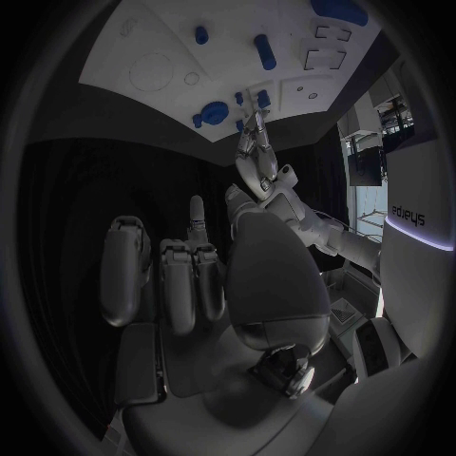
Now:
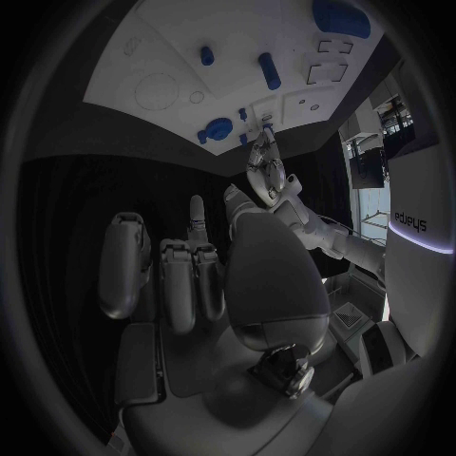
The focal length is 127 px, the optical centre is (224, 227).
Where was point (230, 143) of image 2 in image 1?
[226, 129]
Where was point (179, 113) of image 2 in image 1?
[173, 95]
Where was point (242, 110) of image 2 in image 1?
[238, 94]
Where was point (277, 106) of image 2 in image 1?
[275, 93]
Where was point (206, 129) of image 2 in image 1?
[201, 113]
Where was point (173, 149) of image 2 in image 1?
[168, 133]
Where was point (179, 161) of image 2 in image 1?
[174, 147]
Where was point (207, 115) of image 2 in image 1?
[202, 98]
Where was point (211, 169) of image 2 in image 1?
[207, 157]
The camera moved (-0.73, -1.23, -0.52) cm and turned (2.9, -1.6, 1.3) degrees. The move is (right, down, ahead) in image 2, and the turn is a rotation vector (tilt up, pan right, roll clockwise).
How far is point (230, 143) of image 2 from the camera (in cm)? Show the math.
Match in image 1: (226, 129)
Lens distortion: too large to triangulate
Estimated depth ≈ 36.1 cm
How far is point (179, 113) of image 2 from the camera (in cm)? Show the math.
Match in image 1: (173, 95)
Lens distortion: too large to triangulate
Estimated depth ≈ 18.0 cm
